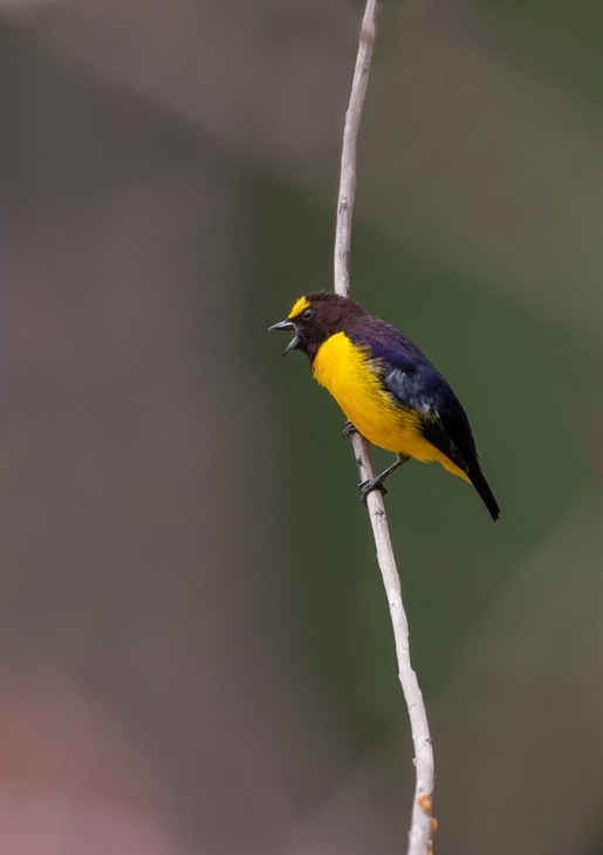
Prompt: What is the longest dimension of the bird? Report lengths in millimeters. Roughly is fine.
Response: 100

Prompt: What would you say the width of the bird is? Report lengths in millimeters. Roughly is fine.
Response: 37

